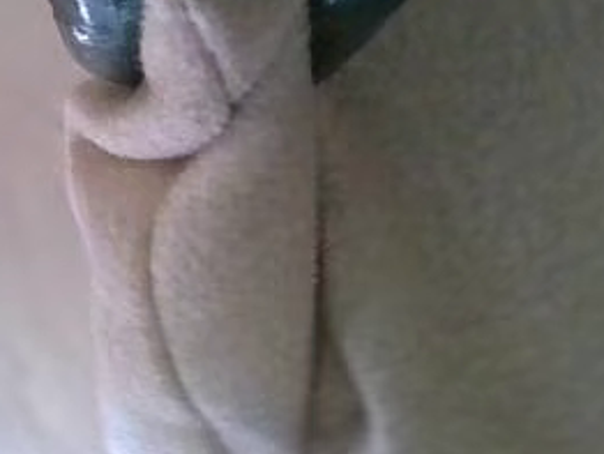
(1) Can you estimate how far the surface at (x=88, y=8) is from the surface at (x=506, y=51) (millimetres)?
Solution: ~44 millimeters
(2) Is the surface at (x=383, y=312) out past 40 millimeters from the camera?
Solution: yes
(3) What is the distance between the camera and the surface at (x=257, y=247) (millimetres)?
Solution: 91 millimeters, roughly.
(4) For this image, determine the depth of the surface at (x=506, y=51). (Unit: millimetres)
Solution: 93 millimeters or so.
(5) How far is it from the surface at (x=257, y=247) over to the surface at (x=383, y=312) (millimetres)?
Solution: About 17 millimeters apart.
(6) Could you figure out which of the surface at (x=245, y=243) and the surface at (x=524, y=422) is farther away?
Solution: The surface at (x=524, y=422) lies farther out.
